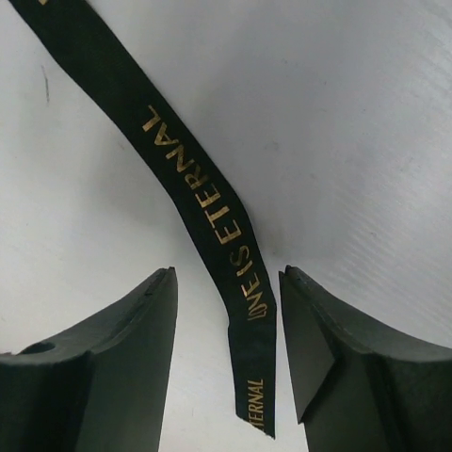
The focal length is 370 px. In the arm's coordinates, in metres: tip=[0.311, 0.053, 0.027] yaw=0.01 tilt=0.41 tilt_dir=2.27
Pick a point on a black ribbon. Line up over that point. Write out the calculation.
Black ribbon: pixel (222, 211)
Going straight down, the gripper lands at: (234, 245)
Error right in the image ≈ -0.006 m
Error up in the image ≈ 0.016 m
Image right, in the arm's axes = (cos(yaw), sin(yaw)) = (cos(0.01), sin(0.01)) = (1.000, 0.010)
Image up, in the arm's axes = (-sin(yaw), cos(yaw)) = (-0.010, 1.000)
Move = error right × image right + error up × image up = -0.006 × (1.000, 0.010) + 0.016 × (-0.010, 1.000) = (-0.006, 0.016) m
Goal = tip + move = (0.311, 0.053) + (-0.006, 0.016) = (0.305, 0.069) m
Length of the move = √((-0.006)² + 0.016²) = 0.017 m
Lined up before the move (within 0.02 m)? 0.017 < 0.02, so yes
